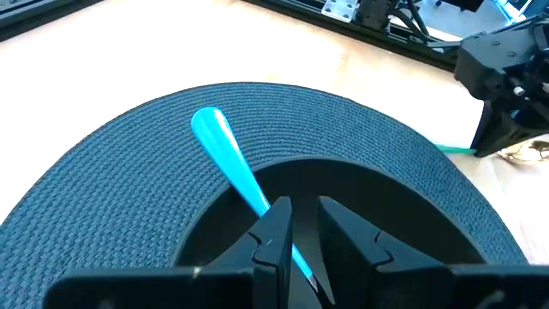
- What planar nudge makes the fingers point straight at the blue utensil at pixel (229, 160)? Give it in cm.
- left: 3 centimetres, up: 1 centimetre
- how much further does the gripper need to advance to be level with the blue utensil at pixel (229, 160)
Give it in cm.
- 2 centimetres
